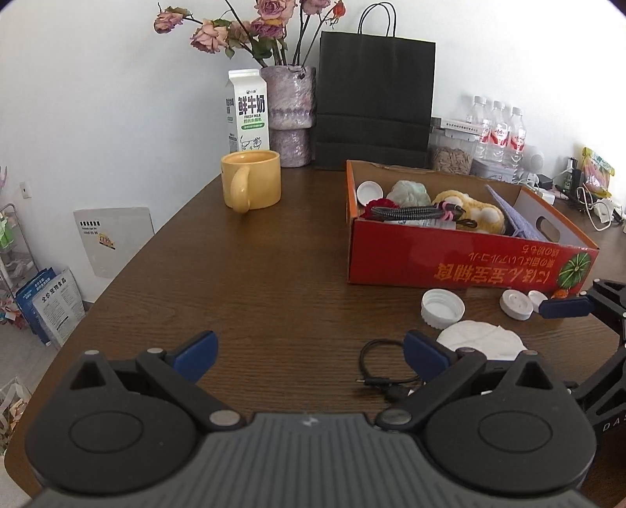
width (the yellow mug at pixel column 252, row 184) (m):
0.093
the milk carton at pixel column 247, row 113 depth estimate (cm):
53.3
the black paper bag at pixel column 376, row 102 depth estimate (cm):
55.4
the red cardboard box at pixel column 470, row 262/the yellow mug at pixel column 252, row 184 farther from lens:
yellow mug
